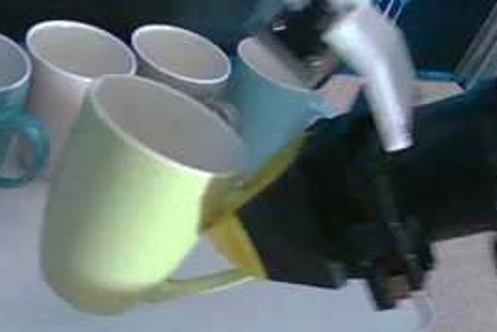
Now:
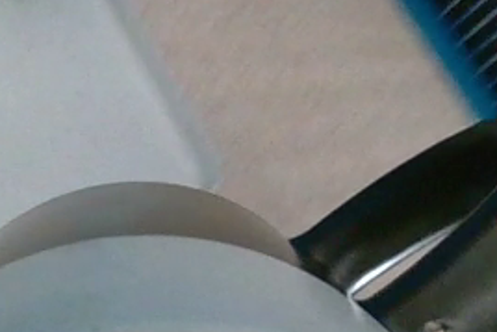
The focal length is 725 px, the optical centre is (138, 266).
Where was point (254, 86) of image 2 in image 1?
[452, 252]
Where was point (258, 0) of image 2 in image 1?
hidden
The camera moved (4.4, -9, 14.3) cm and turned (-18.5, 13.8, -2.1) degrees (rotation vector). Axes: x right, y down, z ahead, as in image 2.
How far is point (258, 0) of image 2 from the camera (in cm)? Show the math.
Match in image 1: hidden, so can't triangulate
Estimated depth ≈ 58.4 cm
